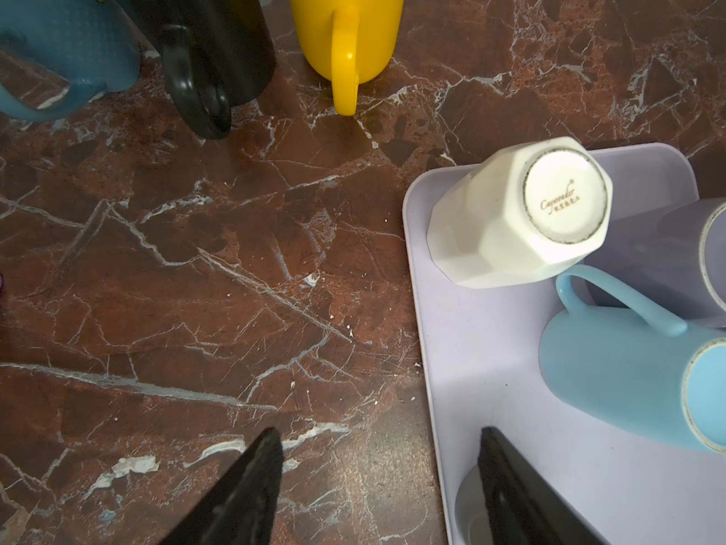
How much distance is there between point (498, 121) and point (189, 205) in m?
0.273

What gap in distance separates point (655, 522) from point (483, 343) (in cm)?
20.9

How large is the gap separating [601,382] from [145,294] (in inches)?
13.26

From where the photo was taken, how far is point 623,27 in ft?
0.913

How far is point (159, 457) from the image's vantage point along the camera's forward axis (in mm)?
242

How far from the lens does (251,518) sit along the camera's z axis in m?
0.078

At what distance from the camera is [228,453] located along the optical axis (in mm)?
244

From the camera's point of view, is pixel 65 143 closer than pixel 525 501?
No

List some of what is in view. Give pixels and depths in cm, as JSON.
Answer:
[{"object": "counter", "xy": [183, 283], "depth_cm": 25.1}, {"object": "tray", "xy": [489, 377], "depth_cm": 25.1}]

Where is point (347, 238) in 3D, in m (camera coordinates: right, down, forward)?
(-0.012, -0.027, 0.257)

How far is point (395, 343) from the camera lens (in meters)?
0.253

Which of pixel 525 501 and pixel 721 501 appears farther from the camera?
pixel 721 501

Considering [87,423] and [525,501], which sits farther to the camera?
[87,423]

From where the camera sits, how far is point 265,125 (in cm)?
26.1

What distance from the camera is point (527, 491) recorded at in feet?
0.214

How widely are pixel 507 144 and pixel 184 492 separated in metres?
0.376

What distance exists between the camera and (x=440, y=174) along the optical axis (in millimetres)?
250

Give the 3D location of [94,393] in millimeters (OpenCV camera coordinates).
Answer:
(-202, 85, 244)
